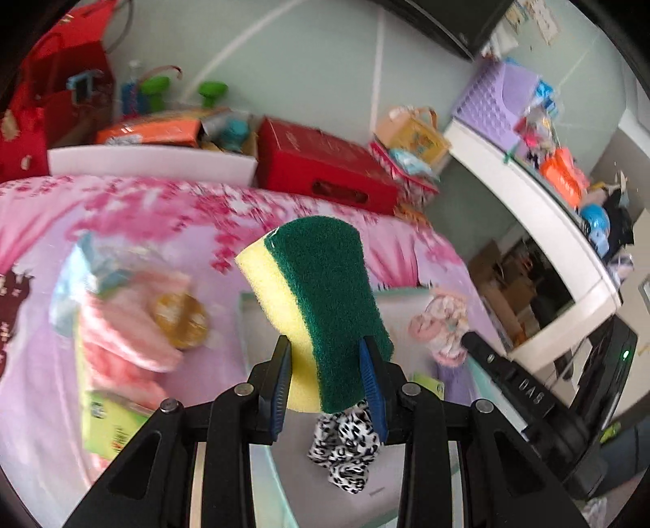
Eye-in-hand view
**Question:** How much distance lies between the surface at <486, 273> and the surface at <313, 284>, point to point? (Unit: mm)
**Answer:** Approximately 1727 millimeters.

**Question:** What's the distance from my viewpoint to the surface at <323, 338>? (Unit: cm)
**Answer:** Approximately 10.8 centimeters.

